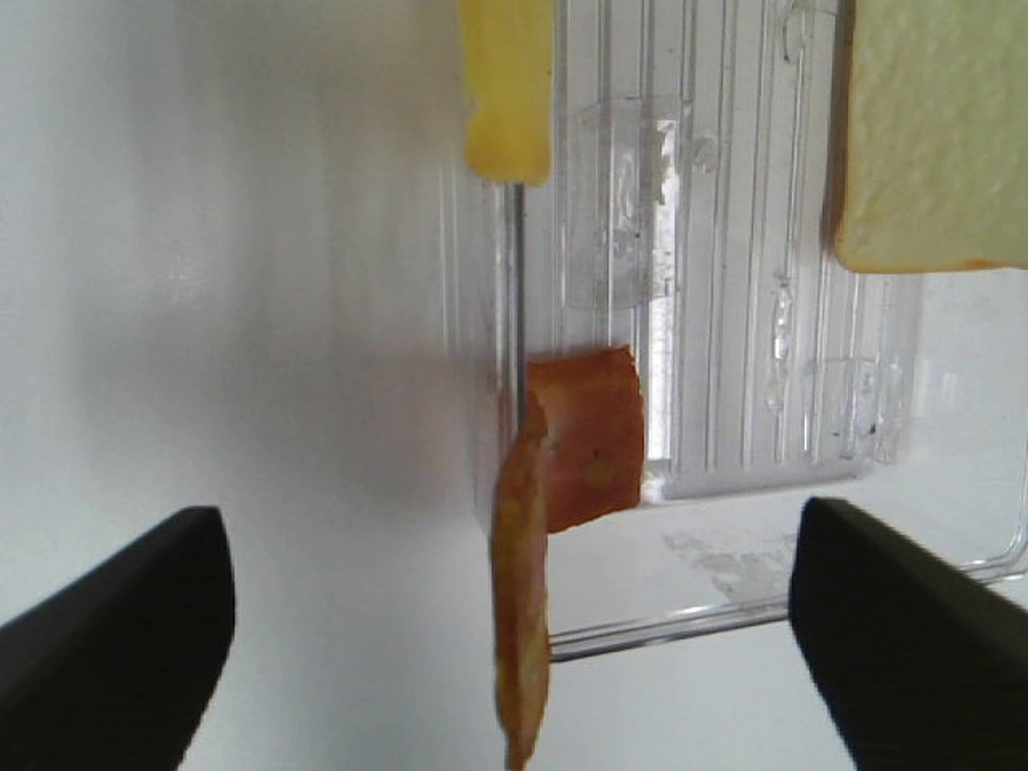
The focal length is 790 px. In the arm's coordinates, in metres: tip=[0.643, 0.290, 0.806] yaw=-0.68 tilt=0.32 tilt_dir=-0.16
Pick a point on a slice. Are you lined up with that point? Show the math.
Slice: at (937, 124)
Going straight down, the gripper lands at: (510, 558)
Gap right in the picture ≈ 0.112 m
Gap up in the picture ≈ 0.071 m
Picture right, in the arm's axes = (cos(yaw), sin(yaw)) = (cos(-0.68), sin(-0.68)) = (0.778, -0.629)
Picture up, in the arm's axes = (-sin(yaw), cos(yaw)) = (0.629, 0.778)
Move = gap right × picture right + gap up × picture up = 0.112 × (0.778, -0.629) + 0.071 × (0.629, 0.778) = (0.132, -0.015) m
Goal = tip + move = (0.643, 0.290) + (0.132, -0.015) = (0.775, 0.275) m
Length of the move = √(0.132² + (-0.015)²) = 0.133 m
Lined up (within 0.02 m)? 0.133 ≥ 0.02, so no
